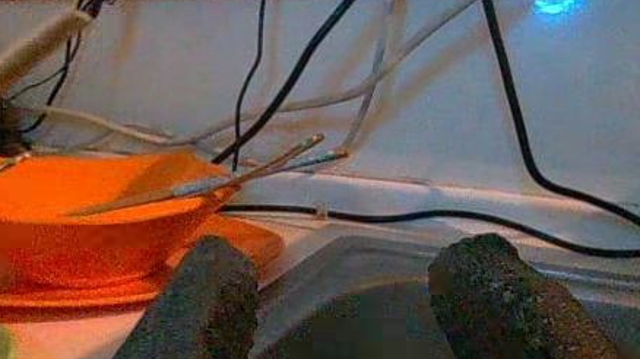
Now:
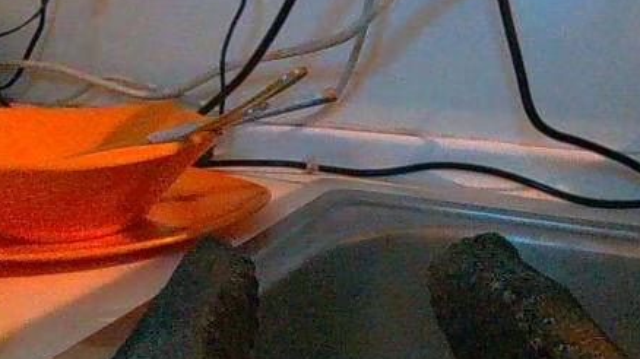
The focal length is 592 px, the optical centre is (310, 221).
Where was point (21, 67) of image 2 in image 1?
[44, 113]
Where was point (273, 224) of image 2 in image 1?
[288, 270]
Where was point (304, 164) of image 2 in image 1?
[314, 209]
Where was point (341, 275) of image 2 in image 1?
[351, 321]
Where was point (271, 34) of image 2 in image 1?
[285, 89]
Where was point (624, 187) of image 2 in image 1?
[621, 237]
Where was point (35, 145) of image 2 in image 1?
[61, 192]
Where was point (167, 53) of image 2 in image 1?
[184, 102]
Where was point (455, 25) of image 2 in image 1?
[458, 82]
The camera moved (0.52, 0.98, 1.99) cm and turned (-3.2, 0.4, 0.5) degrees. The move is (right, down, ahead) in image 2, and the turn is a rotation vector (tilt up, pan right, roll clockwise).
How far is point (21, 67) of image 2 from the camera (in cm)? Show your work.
Same point in image 1: (44, 113)
Lens distortion: small
With the camera's turn undone = (44, 113) rotated by (3.2, -0.4, -0.5) degrees = (35, 80)
Disparity in x = 35 - 21 = 14 px
Pixels from centre = 35 - 310 = -275 px
Depth = (focal length * move right - pixels from centre * move ahead) / disparity = (592 * 0.52 - (-275) * 1.99) / 14 = (307.84 - (-547.25)) / 14 = 855.09 / 14 = 61.1 cm
